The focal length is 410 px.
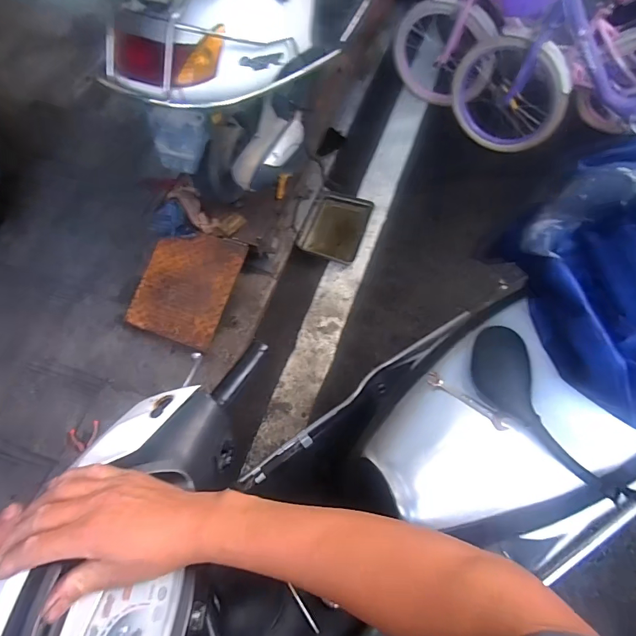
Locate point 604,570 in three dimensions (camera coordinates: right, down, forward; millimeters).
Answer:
(812, 713, 1158)

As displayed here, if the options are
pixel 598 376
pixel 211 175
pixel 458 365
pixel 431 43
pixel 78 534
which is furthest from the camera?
pixel 431 43

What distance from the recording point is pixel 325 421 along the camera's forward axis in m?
1.103

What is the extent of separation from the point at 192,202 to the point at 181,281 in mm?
311

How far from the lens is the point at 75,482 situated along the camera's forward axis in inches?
14.00

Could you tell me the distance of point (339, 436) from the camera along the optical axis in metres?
1.082

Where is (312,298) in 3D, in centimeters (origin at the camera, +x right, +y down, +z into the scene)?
(-2.1, -7.6, 163.2)

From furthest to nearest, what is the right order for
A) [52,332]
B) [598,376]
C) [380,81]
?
[380,81], [52,332], [598,376]

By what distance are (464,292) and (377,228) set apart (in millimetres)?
458

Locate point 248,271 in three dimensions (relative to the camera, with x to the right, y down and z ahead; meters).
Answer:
(-0.285, -0.188, 1.674)

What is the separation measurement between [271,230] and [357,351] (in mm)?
590

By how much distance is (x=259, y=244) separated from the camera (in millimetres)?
1602

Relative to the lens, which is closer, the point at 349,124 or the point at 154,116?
the point at 154,116

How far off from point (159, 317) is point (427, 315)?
1.018m

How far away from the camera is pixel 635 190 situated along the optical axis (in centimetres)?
55.9

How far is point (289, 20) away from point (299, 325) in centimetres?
97.5

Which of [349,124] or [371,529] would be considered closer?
[371,529]

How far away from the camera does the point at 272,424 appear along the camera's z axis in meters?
1.430

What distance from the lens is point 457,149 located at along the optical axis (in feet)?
6.829

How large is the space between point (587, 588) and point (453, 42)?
2.069 meters

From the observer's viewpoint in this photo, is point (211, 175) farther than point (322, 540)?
Yes

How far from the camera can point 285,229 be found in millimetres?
1711

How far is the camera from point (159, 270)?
5.088 feet
